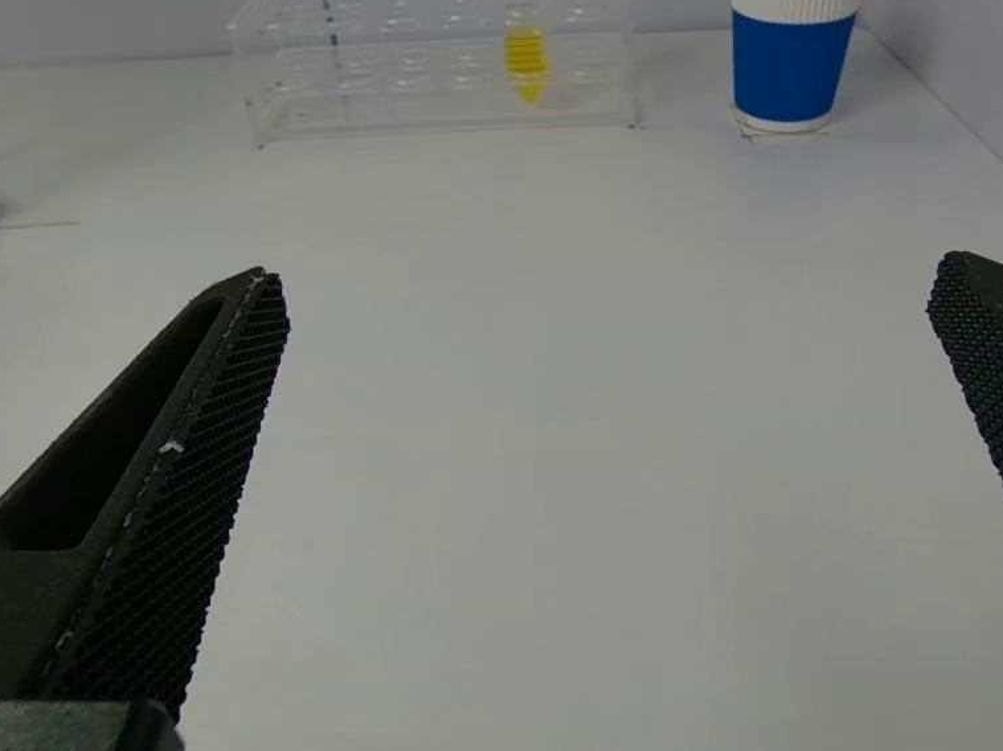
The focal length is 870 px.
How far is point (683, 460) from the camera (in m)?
0.304
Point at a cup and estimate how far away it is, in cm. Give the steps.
Position in the image: (791, 12)
Endpoints: (732, 39), (848, 39)
Span in the image = 848 - 732 = 116 px
Actual span ≈ 6.3 cm
Depth = focal length × actual span / span in the image = 870 × 6.3 / 116 = 47.2 cm
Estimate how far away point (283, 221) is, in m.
0.456
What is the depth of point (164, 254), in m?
0.434
